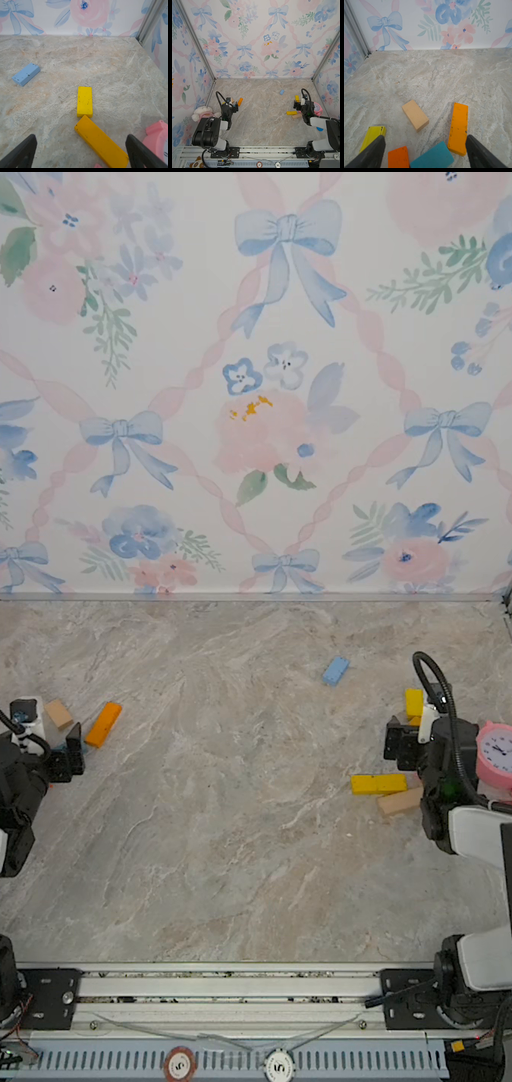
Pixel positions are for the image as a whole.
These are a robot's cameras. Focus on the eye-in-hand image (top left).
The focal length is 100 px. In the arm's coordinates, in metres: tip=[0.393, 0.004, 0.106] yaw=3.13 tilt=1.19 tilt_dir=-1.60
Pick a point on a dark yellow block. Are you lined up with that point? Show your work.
Dark yellow block: at (100, 145)
Going straight down, the gripper lands at: (79, 154)
Offset right in the image ≈ 0.033 m
Offset up in the image ≈ 0.009 m
Image right, in the arm's axes = (cos(yaw), sin(yaw)) = (cos(3.13), sin(3.13)) = (-1.000, 0.012)
Image up, in the arm's axes = (-sin(yaw), cos(yaw)) = (-0.012, -1.000)
Move = offset right × image right + offset up × image up = 0.033 × (-1.000, 0.012) + 0.009 × (-0.012, -1.000) = (-0.033, -0.009) m
Goal = tip + move = (0.393, 0.004) + (-0.033, -0.009) = (0.360, -0.005) m
Length of the move = √((-0.033)² + (-0.009)²) = 0.034 m
Lined up (within 0.02 m)? 0.034 ≥ 0.02, so no
